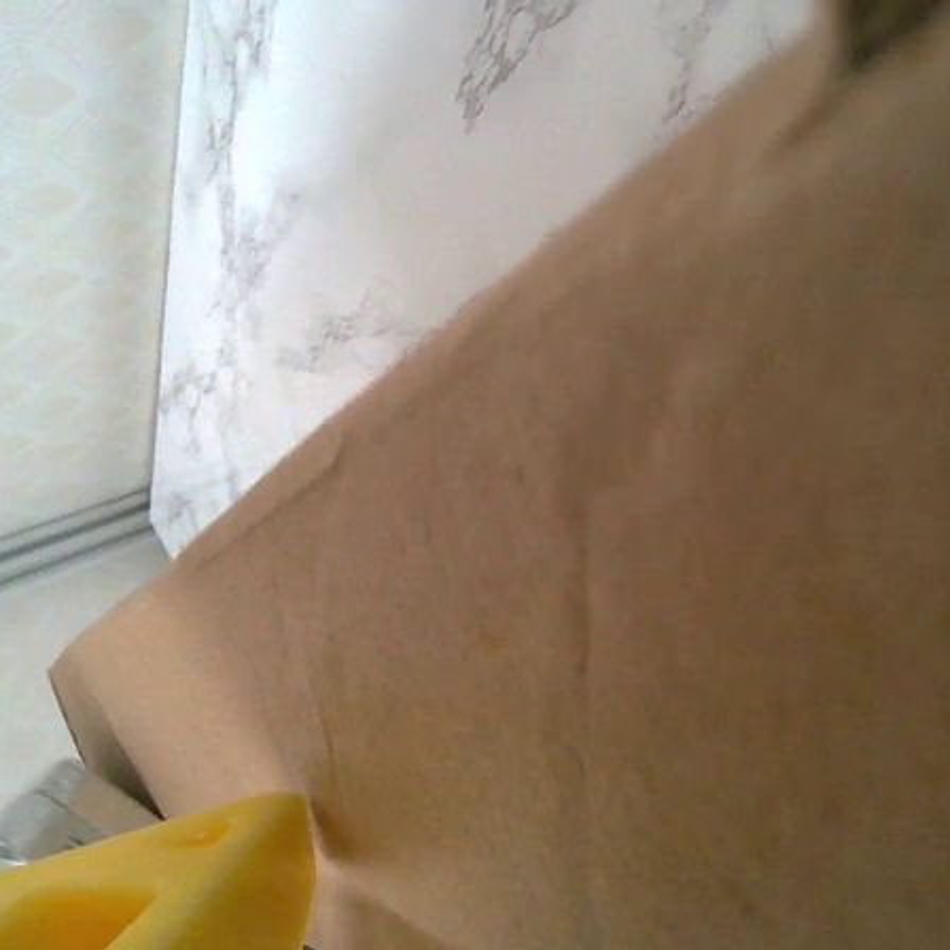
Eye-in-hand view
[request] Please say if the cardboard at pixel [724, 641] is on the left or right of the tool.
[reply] right
